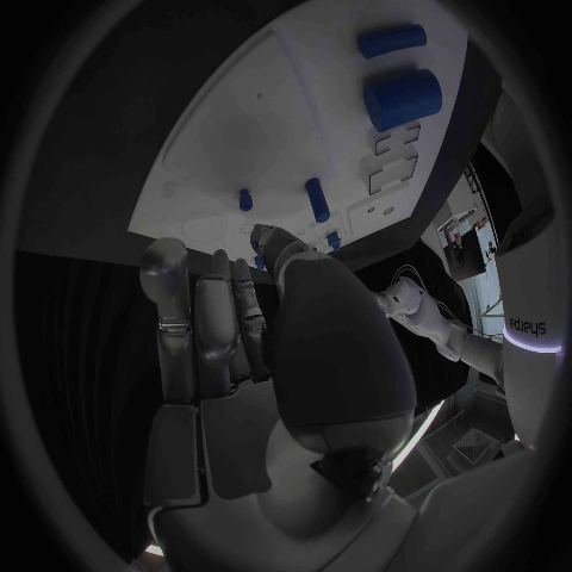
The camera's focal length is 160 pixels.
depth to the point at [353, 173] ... 6.7 in
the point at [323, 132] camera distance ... 4.6 in
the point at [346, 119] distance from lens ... 4.2 in
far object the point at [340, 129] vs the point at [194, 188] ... The point at [194, 188]
